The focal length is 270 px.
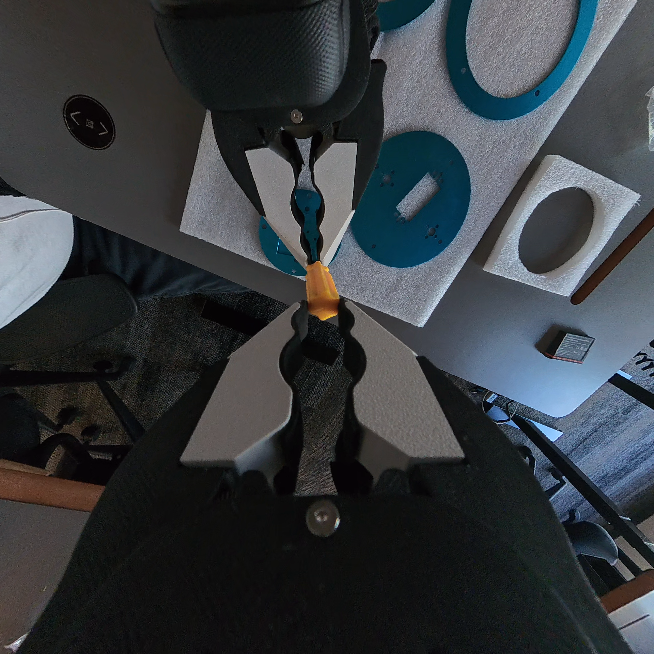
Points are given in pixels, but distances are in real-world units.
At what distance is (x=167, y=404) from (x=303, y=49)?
1.395 m

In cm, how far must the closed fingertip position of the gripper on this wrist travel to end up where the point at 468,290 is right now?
24.1

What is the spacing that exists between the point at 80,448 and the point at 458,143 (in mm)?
1160

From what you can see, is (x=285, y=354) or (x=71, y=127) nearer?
(x=285, y=354)

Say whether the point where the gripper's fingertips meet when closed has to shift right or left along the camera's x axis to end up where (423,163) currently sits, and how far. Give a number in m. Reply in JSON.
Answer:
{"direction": "right", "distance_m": 0.090}

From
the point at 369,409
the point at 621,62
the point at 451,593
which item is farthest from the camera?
the point at 621,62

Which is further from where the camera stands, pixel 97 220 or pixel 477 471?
pixel 97 220

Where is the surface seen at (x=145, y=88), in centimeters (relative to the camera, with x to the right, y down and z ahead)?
(-13.8, -18.2, 20.9)

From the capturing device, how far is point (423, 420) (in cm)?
7.3

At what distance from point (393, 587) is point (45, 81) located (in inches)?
13.70

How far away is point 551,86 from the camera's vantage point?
23.5 cm

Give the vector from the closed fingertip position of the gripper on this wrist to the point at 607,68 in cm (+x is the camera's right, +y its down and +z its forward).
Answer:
(24.5, -21.1, 8.5)

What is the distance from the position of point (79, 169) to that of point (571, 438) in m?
2.311

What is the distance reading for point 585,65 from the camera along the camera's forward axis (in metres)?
0.232

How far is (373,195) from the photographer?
25.9 cm

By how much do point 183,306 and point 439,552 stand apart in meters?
1.116

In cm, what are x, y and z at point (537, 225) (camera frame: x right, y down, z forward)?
(22.7, -11.0, 29.6)

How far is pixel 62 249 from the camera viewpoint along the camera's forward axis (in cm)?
32.0

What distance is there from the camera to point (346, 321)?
0.119 metres

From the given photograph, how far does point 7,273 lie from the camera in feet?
0.882

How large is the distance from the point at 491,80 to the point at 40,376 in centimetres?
132.0

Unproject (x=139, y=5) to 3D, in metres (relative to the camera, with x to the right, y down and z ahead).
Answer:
(-0.129, -0.222, 0.189)

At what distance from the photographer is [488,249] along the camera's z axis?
0.994ft

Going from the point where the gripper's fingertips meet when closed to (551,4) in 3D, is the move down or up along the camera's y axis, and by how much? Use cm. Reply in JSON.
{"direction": "up", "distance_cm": 23.6}

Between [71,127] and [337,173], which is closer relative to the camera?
[337,173]

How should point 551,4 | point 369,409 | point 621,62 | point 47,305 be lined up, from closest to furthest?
point 369,409 < point 551,4 < point 621,62 < point 47,305

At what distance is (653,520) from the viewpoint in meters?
2.036
